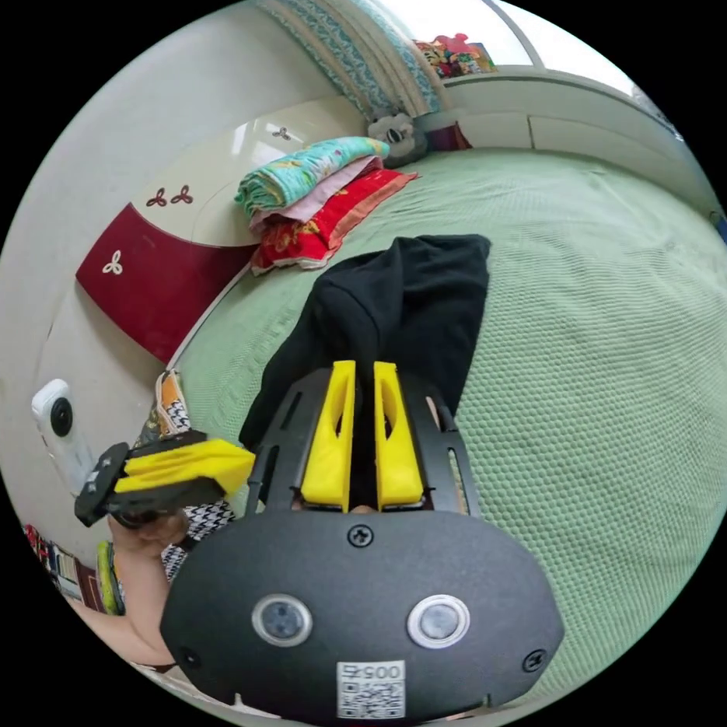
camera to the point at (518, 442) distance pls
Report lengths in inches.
6.1 in from the camera.

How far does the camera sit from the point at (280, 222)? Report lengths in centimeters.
Roughly 65.9 cm.

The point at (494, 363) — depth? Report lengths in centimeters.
About 20.1 cm from the camera.

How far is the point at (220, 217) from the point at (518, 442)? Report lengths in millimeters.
Estimated: 1087 mm.

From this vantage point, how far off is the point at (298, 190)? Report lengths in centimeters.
Approximately 52.9 cm.

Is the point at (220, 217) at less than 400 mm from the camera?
No

